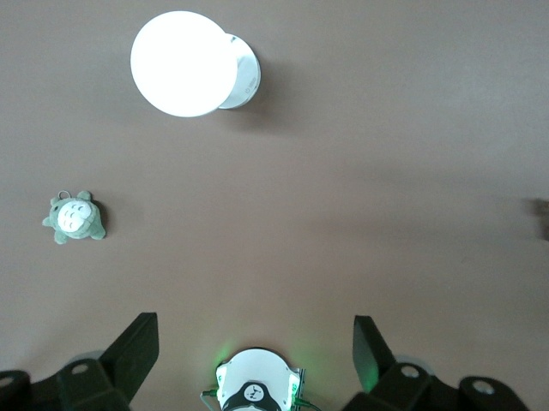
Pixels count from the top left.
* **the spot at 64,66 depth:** 23.3 in
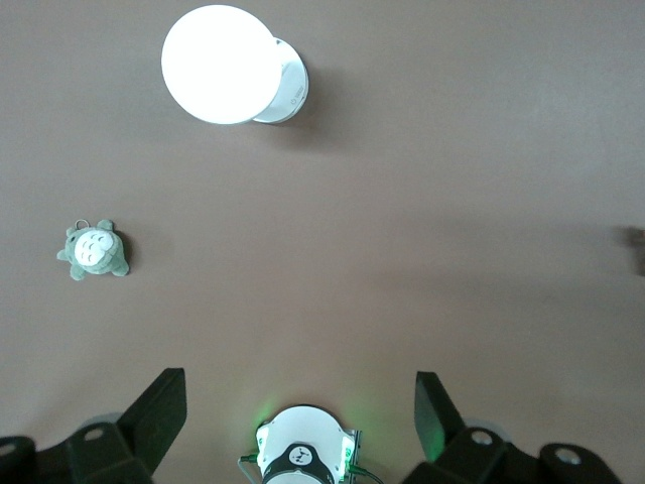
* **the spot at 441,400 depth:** 5.0 in
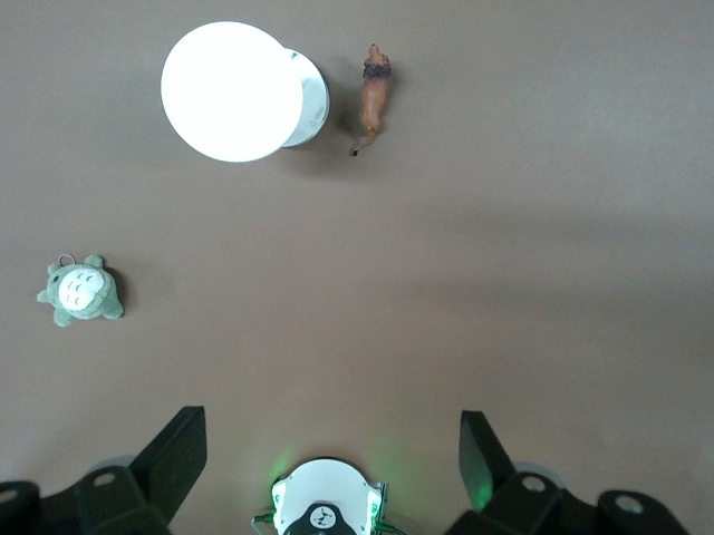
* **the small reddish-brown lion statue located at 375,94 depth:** 20.3 in
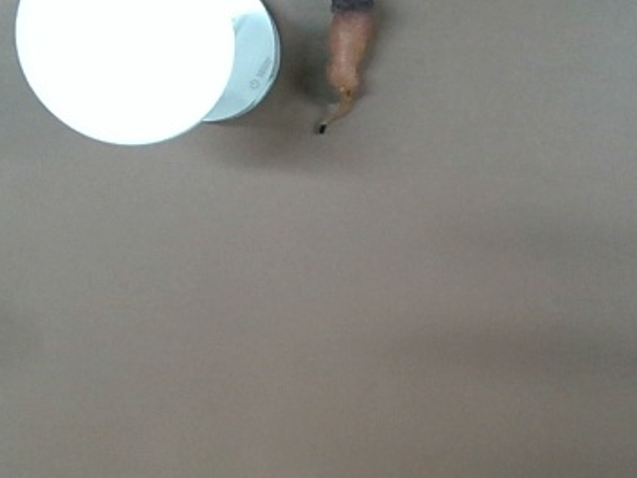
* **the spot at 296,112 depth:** 24.5 in
